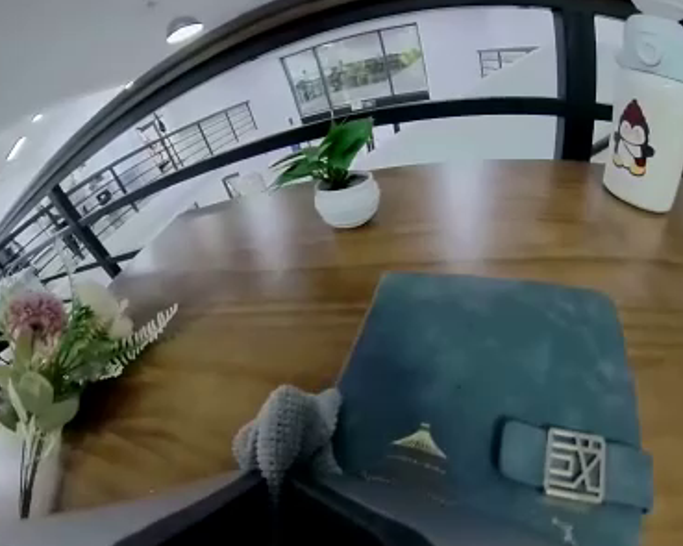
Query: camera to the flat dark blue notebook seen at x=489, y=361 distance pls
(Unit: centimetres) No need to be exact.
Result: 12
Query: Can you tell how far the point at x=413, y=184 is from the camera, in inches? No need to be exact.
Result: 13
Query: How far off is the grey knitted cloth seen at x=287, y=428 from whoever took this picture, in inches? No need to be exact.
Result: 4
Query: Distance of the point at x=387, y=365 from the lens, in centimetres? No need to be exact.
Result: 14
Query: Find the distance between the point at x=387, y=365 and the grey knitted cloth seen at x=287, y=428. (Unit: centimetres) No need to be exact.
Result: 6
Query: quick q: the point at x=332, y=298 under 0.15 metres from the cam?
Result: no
